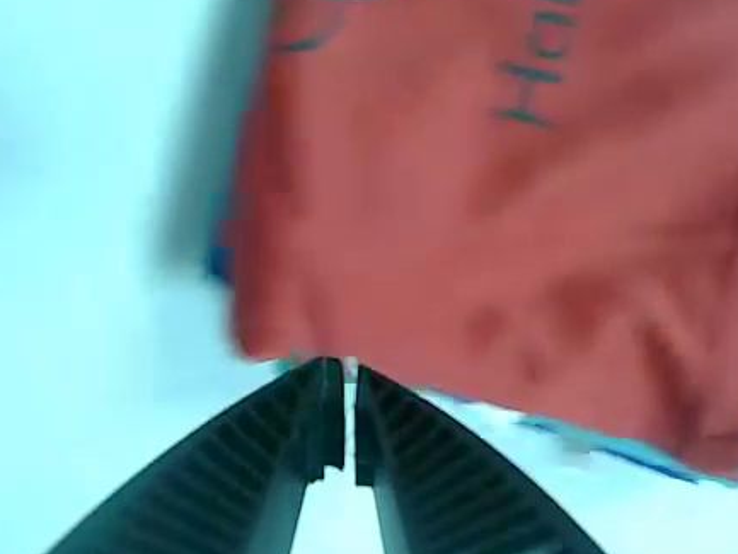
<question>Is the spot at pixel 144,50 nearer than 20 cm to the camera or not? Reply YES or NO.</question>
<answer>NO</answer>
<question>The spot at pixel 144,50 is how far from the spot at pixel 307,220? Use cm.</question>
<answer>8.6 cm</answer>
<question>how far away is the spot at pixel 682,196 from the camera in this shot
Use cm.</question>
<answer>20.9 cm</answer>
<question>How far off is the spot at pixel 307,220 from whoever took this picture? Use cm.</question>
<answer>19.6 cm</answer>
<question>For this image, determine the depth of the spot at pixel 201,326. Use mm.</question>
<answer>238 mm</answer>
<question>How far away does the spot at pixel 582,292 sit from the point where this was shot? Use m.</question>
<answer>0.204 m</answer>
